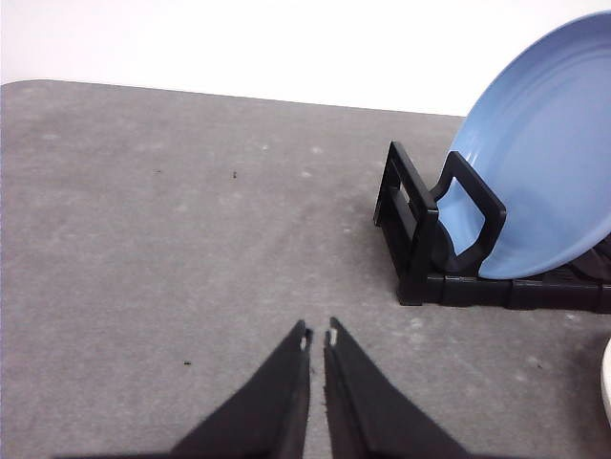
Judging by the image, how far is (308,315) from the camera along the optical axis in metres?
0.297

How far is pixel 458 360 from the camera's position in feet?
0.911

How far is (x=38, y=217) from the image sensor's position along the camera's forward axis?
0.360 metres

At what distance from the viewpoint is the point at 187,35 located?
652 mm

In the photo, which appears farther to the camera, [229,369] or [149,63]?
[149,63]

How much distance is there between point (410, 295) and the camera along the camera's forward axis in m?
0.314

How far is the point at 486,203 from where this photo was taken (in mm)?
310

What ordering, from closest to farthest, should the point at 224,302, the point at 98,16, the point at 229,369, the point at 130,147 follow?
the point at 229,369, the point at 224,302, the point at 130,147, the point at 98,16

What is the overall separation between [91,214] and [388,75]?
503mm

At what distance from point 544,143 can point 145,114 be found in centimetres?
48.8

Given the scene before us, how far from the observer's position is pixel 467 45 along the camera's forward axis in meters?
0.676

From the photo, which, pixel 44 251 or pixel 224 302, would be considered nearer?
pixel 224 302

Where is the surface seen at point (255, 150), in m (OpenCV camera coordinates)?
(-0.076, -0.095, 0.528)

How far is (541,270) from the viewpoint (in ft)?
0.887

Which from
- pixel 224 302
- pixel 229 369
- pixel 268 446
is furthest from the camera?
pixel 224 302

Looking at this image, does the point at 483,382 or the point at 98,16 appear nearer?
the point at 483,382

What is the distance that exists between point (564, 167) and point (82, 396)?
13.29 inches

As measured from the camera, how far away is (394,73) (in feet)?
2.278

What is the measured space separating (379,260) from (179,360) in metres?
0.178

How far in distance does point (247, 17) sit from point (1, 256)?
0.483m

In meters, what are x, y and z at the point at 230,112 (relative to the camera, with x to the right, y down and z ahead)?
(-0.128, -0.170, 0.635)

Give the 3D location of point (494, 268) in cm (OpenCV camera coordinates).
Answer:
(12.6, 2.8, 31.2)

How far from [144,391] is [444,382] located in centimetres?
17.2
